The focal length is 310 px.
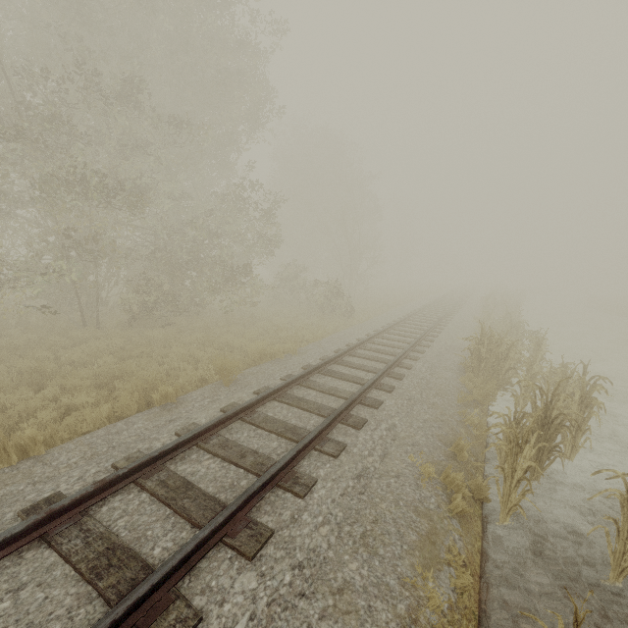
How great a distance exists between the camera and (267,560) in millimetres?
3186

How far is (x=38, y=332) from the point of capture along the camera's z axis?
10.9 metres

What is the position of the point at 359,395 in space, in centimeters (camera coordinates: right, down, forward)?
(100, 179, 688)

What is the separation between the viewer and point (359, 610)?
115 inches

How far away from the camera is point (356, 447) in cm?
520

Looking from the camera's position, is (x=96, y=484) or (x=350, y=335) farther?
(x=350, y=335)

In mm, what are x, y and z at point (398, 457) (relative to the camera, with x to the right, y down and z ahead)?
(1420, 2405, 5254)

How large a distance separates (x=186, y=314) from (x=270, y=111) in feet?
37.0

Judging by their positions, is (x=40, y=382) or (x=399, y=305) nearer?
(x=40, y=382)

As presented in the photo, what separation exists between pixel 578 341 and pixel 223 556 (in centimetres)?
2346

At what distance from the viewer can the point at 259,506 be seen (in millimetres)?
3850

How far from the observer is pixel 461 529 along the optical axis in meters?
4.31

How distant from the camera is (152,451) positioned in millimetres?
4367

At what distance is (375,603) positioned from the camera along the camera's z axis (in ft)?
9.86

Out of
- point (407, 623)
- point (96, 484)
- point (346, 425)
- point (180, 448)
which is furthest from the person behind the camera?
point (346, 425)

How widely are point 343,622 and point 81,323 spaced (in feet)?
48.2

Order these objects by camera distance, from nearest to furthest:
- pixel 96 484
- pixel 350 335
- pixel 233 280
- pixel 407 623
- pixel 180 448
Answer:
1. pixel 407 623
2. pixel 96 484
3. pixel 180 448
4. pixel 350 335
5. pixel 233 280

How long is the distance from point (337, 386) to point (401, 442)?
224 cm

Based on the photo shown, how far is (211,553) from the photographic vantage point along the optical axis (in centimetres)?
321

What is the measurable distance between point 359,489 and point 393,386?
3624mm

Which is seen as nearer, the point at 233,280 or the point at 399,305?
the point at 233,280

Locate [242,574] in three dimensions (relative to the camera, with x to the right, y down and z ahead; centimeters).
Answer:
(-69, 251, 303)

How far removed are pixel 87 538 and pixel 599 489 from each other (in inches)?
320
